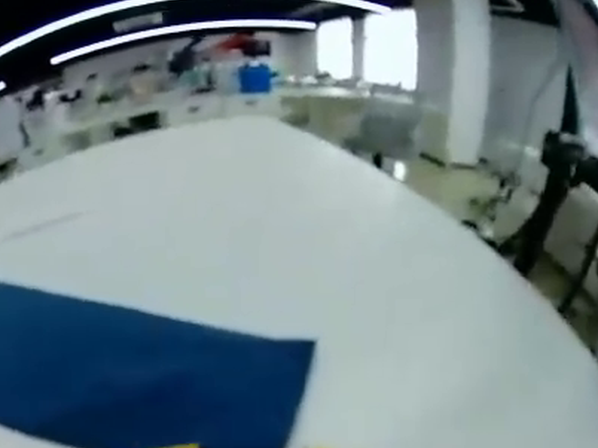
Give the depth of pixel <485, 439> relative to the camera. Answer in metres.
Its depth is about 0.12 metres.

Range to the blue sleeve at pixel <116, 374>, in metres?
It's about 0.14 metres away.

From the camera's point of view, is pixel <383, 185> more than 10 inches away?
yep

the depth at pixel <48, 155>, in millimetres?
Close to 1755 millimetres.

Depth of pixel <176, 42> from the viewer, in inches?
Its depth is about 217 inches.

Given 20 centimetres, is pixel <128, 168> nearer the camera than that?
nope

